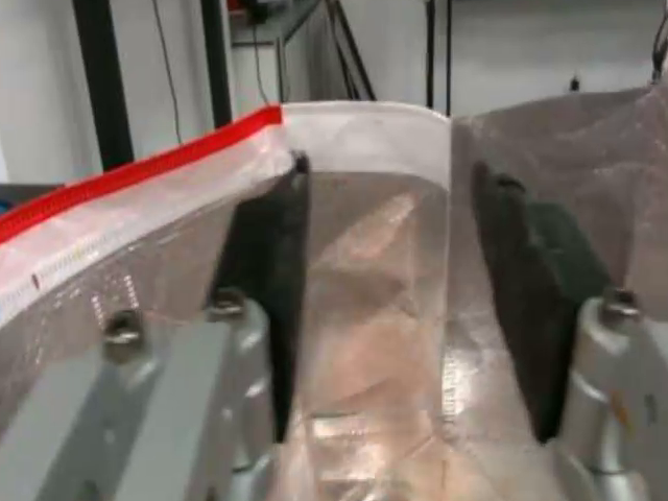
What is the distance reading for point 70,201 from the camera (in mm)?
207

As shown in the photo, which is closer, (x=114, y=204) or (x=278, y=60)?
(x=114, y=204)

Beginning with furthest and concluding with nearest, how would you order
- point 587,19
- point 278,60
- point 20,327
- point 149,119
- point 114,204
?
point 587,19 > point 278,60 > point 149,119 > point 114,204 > point 20,327

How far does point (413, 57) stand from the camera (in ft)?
9.338

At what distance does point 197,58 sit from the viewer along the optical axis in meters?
1.379

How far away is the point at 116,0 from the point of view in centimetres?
99.2

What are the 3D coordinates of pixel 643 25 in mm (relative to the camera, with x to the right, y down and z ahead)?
(1690, -921, 2643)

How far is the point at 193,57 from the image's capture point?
1358 millimetres

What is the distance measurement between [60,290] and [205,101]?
130.2 cm

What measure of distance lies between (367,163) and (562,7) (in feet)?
9.486

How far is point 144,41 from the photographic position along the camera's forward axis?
1106mm

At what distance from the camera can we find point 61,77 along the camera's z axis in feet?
2.875

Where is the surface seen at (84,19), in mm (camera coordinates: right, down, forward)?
(-398, -277, 800)

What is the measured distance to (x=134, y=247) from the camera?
21.4cm

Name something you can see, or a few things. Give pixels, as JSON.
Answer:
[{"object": "clear plastic tray", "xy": [371, 294]}]

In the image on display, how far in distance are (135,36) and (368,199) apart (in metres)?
0.991

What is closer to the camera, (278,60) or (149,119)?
(149,119)

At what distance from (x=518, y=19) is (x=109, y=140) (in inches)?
96.58
